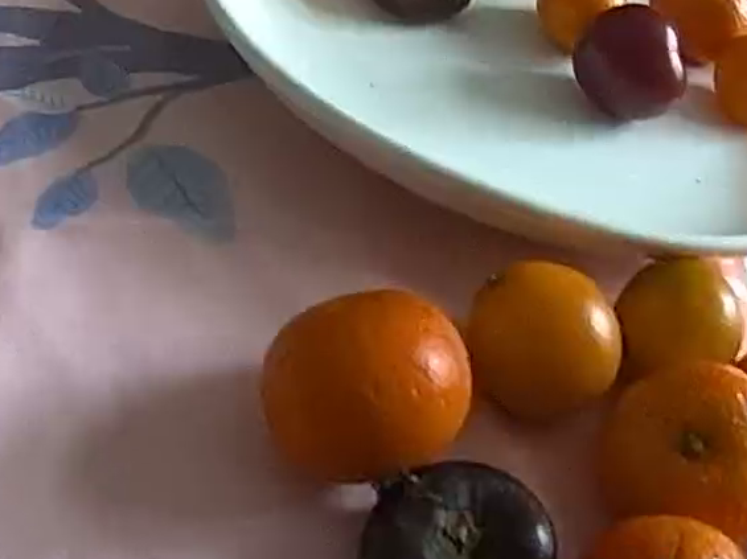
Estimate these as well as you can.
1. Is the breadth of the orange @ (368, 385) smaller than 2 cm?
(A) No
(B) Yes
(A)
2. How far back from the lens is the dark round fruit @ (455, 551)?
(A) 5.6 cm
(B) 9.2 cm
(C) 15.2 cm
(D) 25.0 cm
(C)
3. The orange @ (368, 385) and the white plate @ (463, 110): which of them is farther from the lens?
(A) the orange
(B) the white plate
(B)
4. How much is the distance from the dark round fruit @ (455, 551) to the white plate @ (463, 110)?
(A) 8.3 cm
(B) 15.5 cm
(B)
